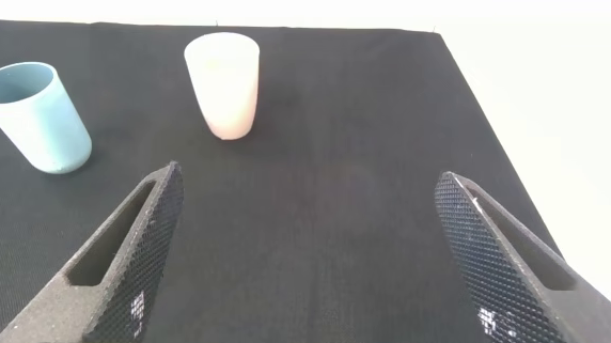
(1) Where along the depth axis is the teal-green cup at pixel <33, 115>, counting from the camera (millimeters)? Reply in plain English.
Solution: In this image, the depth of the teal-green cup at pixel <33, 115> is roughly 346 millimeters.
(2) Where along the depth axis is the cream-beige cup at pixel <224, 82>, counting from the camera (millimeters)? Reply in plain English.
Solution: In this image, the depth of the cream-beige cup at pixel <224, 82> is roughly 381 millimeters.
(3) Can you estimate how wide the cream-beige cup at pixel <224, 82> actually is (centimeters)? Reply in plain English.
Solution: The span of the cream-beige cup at pixel <224, 82> from edge to edge is 7 centimeters.
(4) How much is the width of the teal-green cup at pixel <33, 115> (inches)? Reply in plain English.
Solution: In reality, the teal-green cup at pixel <33, 115> is 3 inches wide.
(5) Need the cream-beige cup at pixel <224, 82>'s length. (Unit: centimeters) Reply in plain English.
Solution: The estimated length of the cream-beige cup at pixel <224, 82> is 13 centimeters.
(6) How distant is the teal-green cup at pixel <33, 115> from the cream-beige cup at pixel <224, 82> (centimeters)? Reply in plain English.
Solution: A string stretched from the cream-beige cup at pixel <224, 82> to the teal-green cup at pixel <33, 115> would measure 20 centimeters.
